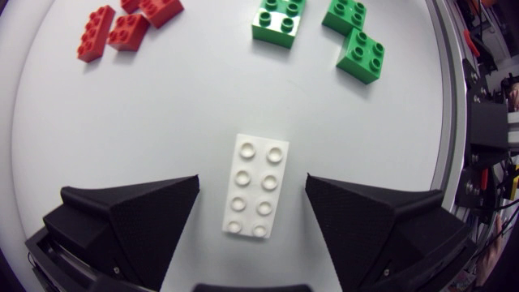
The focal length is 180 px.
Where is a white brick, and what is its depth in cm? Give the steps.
Position in the image: (259, 202)
Edge pixels: (228, 182), (280, 191)
Span in pixels = sqrt((280 - 228)**2 + (191 - 182)**2) = 53 px
Physical span ~ 3.1 cm
Depth = focal length * physical span / span in pixels = 180 * 3.1 / 53 = 10.5 cm
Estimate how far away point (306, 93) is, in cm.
12.6
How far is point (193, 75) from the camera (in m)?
0.13
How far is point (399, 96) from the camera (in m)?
0.12
